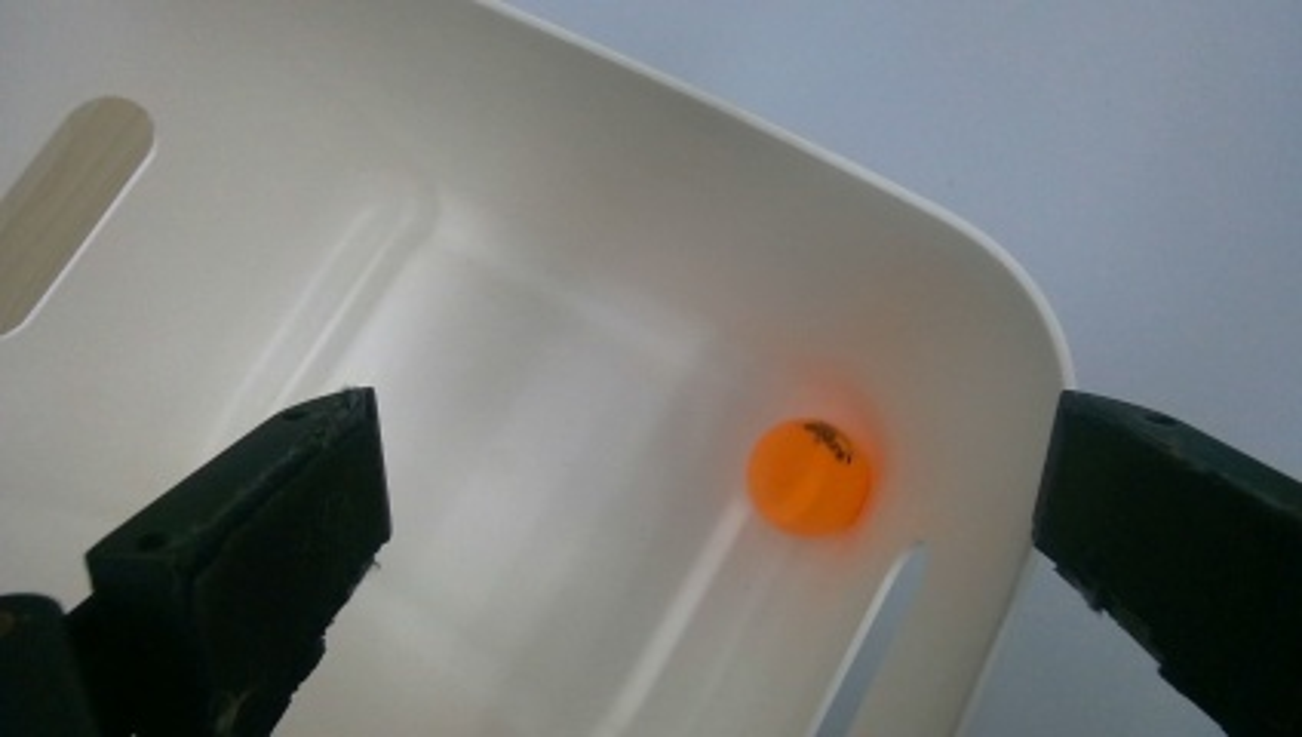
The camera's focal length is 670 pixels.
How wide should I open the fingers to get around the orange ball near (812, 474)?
1.8 inches
